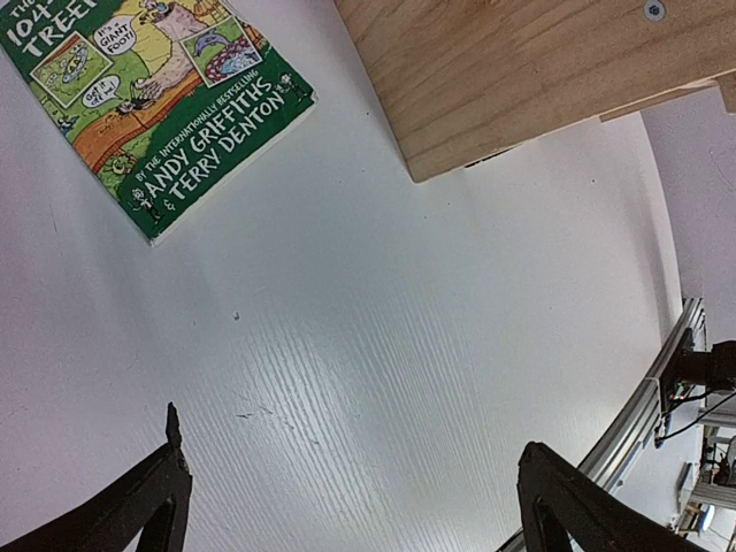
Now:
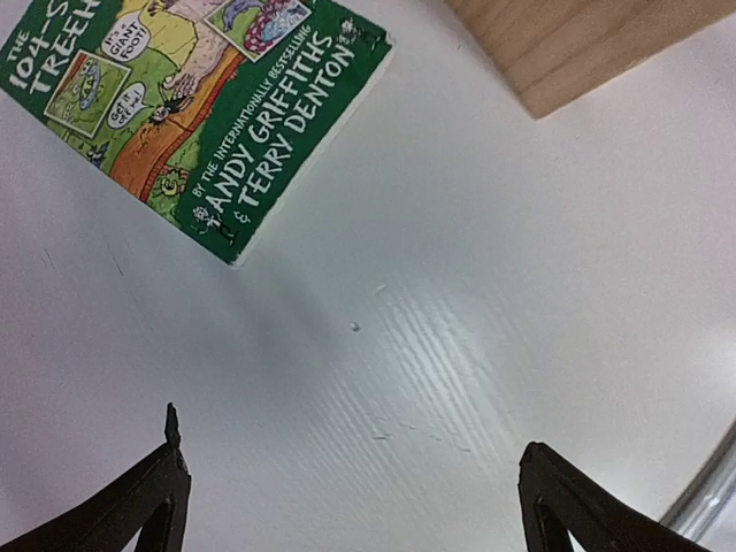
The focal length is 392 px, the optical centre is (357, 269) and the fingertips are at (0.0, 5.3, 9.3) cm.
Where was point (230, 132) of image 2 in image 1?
[176, 137]
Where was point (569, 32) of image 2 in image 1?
[453, 119]
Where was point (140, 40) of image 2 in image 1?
[127, 41]
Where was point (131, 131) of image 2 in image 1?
[99, 114]
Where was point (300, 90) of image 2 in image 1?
[237, 119]
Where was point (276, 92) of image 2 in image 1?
[218, 116]
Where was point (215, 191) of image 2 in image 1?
[153, 180]
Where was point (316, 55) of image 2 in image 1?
[256, 95]
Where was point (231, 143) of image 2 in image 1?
[174, 146]
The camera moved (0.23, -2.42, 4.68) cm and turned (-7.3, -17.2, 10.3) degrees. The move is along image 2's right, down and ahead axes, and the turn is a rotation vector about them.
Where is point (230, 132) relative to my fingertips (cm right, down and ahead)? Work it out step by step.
Same point in image 1: (176, 137)
Lens distortion: too large to triangulate
Depth by eye ≈ 16.1 cm
Right of the camera ≈ -5.7 cm
Down from the camera ≈ -6.1 cm
Offset = (right, down, depth) − fingertips = (-5.7, -6.1, 16.1) − (0.0, 5.3, 9.3) = (-5.7, -11.4, 6.8) cm
Would closing now pinch that exact spot? no
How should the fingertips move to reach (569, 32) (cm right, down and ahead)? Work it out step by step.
Same point in image 1: (453, 119)
Lens distortion: too large to triangulate
Depth by eye ≈ 15.0 cm
Right of the camera ≈ 10.5 cm
Down from the camera ≈ -11.7 cm
Offset = (right, down, depth) − fingertips = (10.5, -11.7, 15.0) − (0.0, 5.3, 9.3) = (10.5, -17.0, 5.7) cm
Would closing now pinch that exact spot? no
